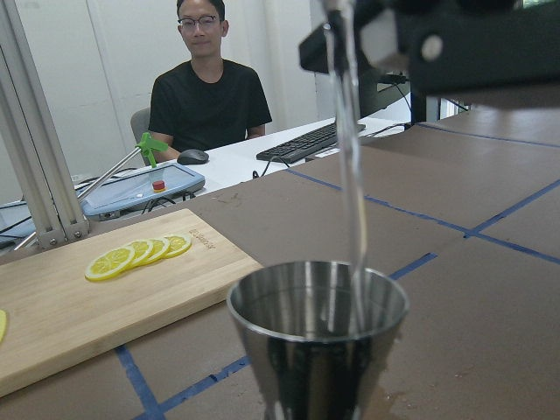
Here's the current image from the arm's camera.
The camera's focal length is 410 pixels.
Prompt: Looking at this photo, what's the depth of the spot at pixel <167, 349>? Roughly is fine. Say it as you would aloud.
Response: thirty-six centimetres

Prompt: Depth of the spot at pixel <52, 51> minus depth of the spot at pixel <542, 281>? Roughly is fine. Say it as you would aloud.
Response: one hundred seventy-three centimetres

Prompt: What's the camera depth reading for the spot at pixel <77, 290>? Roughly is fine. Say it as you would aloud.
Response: forty-three centimetres

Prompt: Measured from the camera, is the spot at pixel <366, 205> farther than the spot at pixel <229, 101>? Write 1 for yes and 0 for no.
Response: 0

